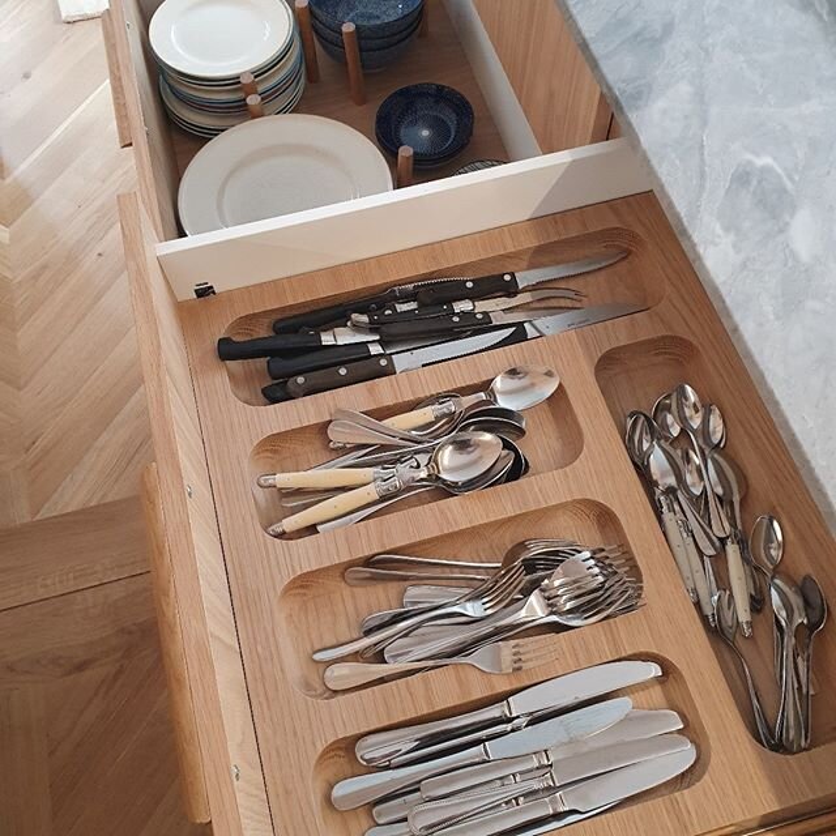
Width across the fork at (537, 613), please. Measure in inches.
1.0 inches
hmm, the fork at (537, 613) or the silver cutlery at (507, 708), which one is actually larger
(1) the fork
(2) the silver cutlery
(2) the silver cutlery
